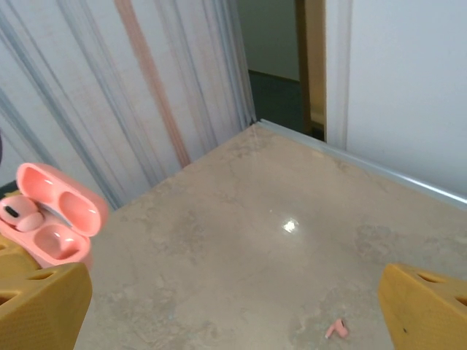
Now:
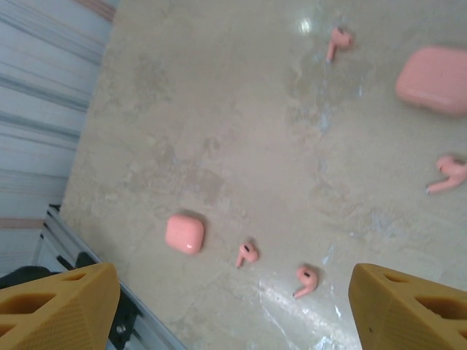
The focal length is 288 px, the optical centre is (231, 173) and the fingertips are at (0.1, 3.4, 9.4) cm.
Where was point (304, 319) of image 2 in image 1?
out of view
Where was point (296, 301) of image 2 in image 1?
out of view
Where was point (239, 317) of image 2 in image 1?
out of view
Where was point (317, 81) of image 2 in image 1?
[312, 344]
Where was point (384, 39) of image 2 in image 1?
out of view
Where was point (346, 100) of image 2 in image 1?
out of view
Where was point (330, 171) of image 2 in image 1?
out of view
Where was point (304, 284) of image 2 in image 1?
out of view
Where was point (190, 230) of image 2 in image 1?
out of view
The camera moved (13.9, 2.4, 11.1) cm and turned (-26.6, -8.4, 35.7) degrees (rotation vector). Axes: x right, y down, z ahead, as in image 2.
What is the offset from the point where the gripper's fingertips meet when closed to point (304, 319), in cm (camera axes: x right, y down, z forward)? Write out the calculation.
Match in image 1: out of view, so can't triangulate
Estimated depth ~ 26.9 cm
Right of the camera = (x - centre x) * depth / focal length = (304 - 231) * 26.9 / 288 = 6.8 cm
Down from the camera = (y - centre y) * depth / focal length = (319 - 173) * 26.9 / 288 = 13.6 cm
Offset = (right, down, depth) - fingertips = (6.8, 13.6, 26.9) - (0.1, 3.4, 9.4) = (6.7, 10.2, 17.5) cm
Between the fingers? no
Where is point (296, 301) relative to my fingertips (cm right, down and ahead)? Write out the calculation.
Match in image 1: out of view, so can't triangulate
Estimated depth ~ 27.7 cm
Right of the camera = (x - centre x) * depth / focal length = (296 - 231) * 27.7 / 288 = 6.3 cm
Down from the camera = (y - centre y) * depth / focal length = (301 - 173) * 27.7 / 288 = 12.3 cm
Offset = (right, down, depth) - fingertips = (6.3, 12.3, 27.7) - (0.1, 3.4, 9.4) = (6.2, 8.9, 18.3) cm
Between the fingers? no
